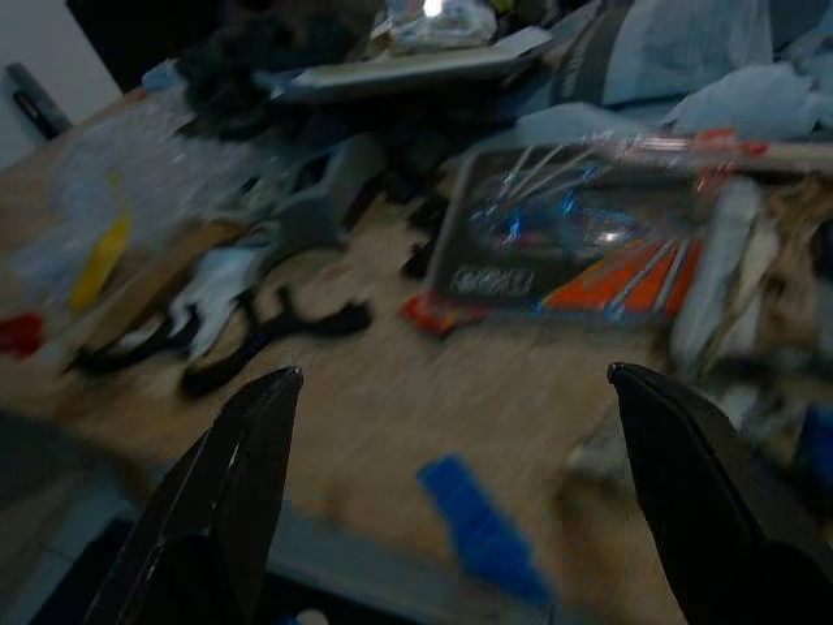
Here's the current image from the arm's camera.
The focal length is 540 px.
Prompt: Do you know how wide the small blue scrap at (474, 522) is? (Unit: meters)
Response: 0.019 m

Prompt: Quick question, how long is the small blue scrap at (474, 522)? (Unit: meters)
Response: 0.048 m

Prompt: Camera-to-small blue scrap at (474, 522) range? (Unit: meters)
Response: 0.160 m

